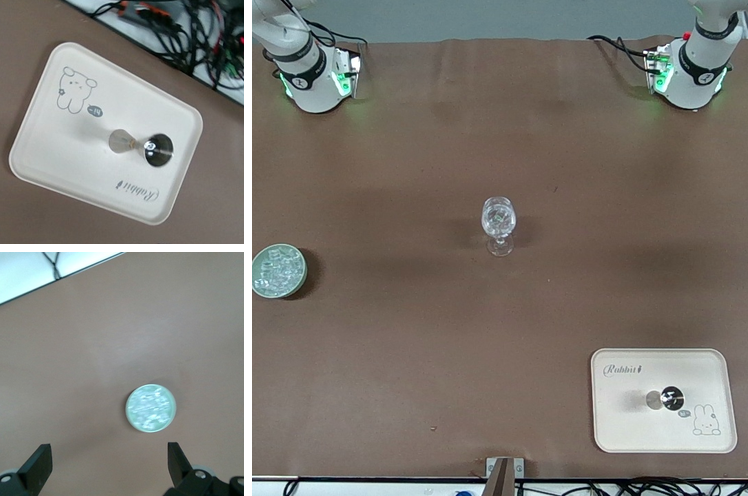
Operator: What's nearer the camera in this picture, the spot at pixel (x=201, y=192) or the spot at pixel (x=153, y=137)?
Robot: the spot at pixel (x=153, y=137)
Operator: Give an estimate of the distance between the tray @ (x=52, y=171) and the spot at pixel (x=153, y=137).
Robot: ~0.165 m
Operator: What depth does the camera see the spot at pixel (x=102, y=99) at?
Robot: ~0.528 m
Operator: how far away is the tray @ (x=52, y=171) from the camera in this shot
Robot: ~0.492 m
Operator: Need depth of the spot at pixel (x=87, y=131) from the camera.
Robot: ~0.518 m
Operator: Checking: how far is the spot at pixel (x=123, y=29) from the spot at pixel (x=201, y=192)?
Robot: ~0.333 m
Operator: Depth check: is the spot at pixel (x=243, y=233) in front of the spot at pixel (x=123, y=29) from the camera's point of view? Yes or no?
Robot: no
